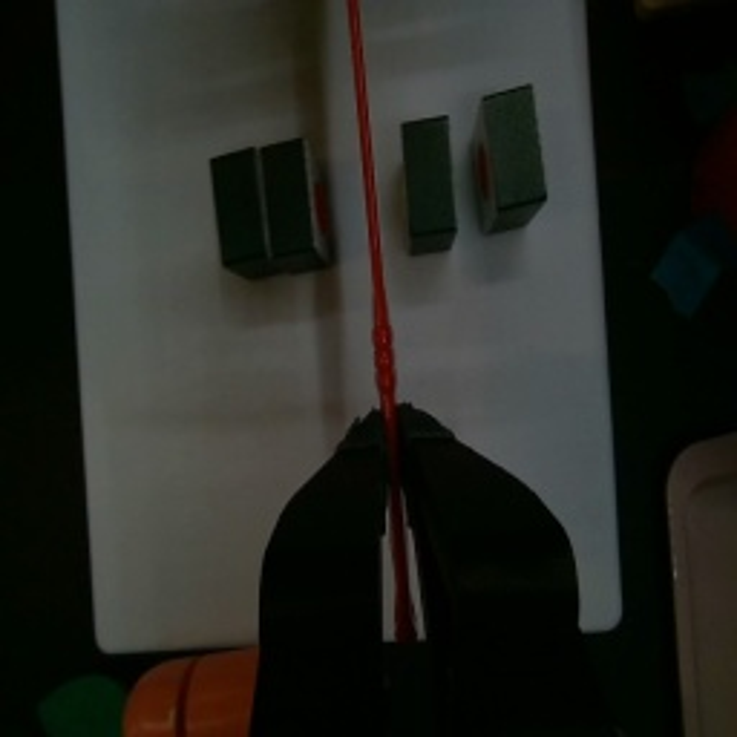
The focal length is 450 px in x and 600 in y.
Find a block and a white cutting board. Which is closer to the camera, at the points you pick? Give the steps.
Block: pixel (427, 145), depth ~ 18.1 cm
White cutting board: pixel (211, 395), depth ~ 23.9 cm
Comparison: 18.1 < 23.9
Closer: block
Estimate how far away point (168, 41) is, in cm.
24.0
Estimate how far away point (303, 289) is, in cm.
23.2
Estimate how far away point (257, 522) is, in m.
0.24
